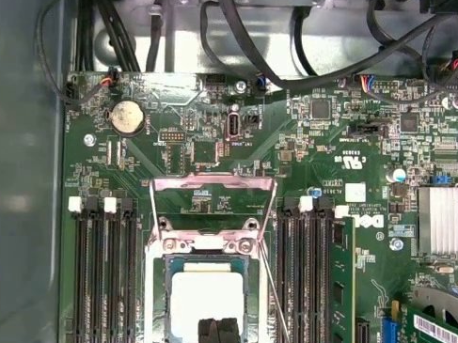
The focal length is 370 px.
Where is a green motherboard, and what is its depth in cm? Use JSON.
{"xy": [206, 182], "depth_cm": 23.6}
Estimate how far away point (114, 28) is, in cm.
24.9
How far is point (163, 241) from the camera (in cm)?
22.9
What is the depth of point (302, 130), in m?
0.241
